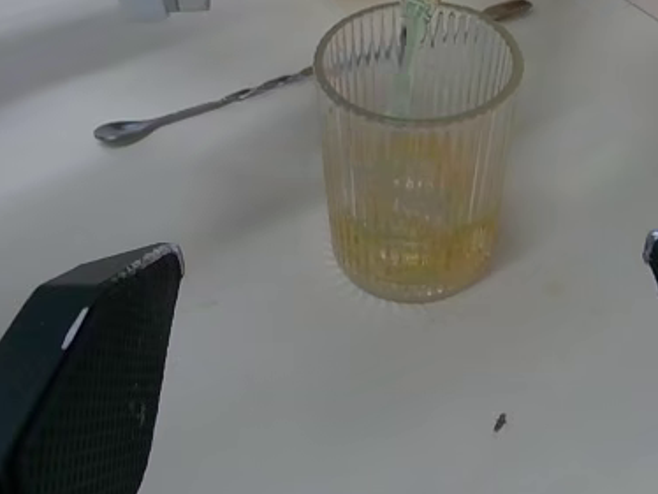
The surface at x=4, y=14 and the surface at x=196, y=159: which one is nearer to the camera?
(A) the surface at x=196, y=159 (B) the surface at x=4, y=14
(A) the surface at x=196, y=159
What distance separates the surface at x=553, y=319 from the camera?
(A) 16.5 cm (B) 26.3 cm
(B) 26.3 cm
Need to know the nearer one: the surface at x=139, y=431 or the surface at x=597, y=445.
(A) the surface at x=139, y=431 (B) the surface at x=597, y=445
(A) the surface at x=139, y=431
